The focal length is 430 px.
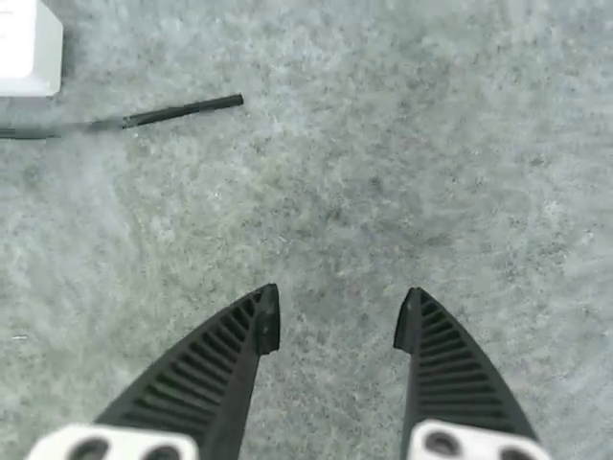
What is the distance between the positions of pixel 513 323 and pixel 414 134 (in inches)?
3.17

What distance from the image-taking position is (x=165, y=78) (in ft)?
0.524

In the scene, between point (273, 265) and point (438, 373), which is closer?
point (438, 373)

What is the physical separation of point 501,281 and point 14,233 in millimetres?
178

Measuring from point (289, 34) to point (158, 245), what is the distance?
93 mm

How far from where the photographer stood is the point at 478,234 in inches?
6.51

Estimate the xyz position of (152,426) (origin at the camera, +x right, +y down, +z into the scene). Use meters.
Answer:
(-0.026, 0.035, 0.077)

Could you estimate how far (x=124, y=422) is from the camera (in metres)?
0.077

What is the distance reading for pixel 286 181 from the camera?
0.161 meters

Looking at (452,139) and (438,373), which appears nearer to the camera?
(438,373)

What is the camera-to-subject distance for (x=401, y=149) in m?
0.165

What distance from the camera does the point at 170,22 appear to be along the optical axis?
0.161 metres

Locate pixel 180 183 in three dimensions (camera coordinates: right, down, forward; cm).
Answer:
(-4.4, -1.6, 15.9)

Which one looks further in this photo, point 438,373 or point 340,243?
point 340,243

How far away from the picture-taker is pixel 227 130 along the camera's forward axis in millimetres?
161

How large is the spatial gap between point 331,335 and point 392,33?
11.7 centimetres

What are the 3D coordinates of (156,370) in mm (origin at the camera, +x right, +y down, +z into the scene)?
(-31, 30, 92)

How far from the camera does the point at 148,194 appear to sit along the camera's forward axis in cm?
15.8

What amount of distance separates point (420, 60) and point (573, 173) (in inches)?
2.91

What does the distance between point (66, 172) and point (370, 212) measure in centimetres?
11.1

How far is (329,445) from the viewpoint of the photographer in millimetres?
157
